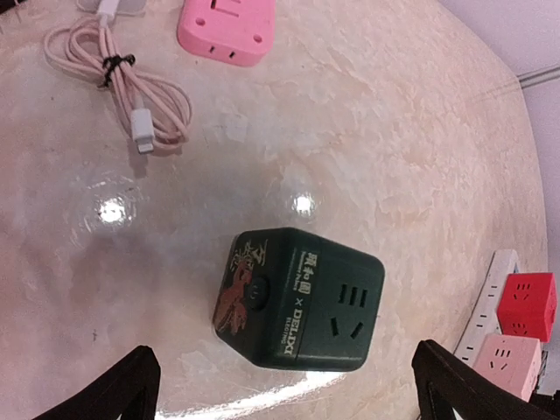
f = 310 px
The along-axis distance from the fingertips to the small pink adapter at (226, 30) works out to 12.1 cm.
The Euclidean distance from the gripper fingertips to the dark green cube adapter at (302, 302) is 2.5 cm.
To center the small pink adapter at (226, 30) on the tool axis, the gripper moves 3.2 cm to the left and 11.2 cm up.
